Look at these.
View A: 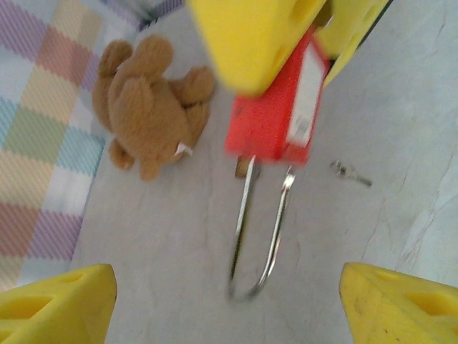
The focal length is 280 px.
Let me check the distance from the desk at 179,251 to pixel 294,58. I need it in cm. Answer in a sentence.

It comes to 33.5 cm.

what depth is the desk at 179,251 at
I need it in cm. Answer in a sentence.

It's roughly 37.8 cm from the lens.

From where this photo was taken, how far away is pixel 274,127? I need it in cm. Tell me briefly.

Roughly 8.7 cm.

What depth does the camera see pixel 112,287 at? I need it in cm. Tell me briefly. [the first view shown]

About 9.3 cm from the camera.

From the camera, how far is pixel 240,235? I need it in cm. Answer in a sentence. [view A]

The depth is 31.6 cm.

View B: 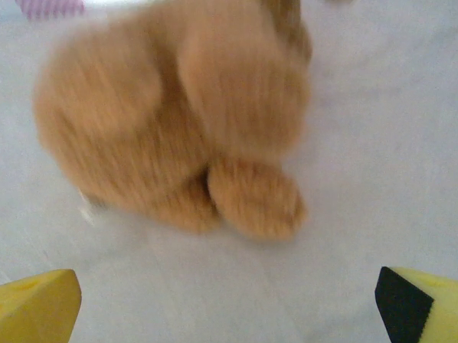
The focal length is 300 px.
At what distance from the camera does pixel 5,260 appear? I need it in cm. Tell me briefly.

Roughly 20.6 cm.

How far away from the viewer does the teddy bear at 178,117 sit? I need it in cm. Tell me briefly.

Roughly 14.4 cm.

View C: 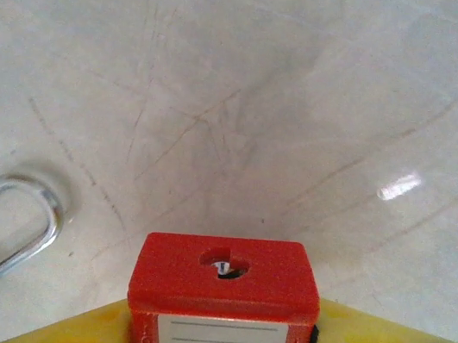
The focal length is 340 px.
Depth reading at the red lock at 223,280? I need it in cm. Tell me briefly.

Somewhere near 7.0 cm.

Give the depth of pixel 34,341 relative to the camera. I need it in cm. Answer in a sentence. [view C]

That's 6.4 cm.

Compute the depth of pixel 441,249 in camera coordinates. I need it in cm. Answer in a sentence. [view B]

I'd estimate 18.4 cm.

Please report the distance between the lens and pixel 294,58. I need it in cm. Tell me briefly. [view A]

8.5 cm.

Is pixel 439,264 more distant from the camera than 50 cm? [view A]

no

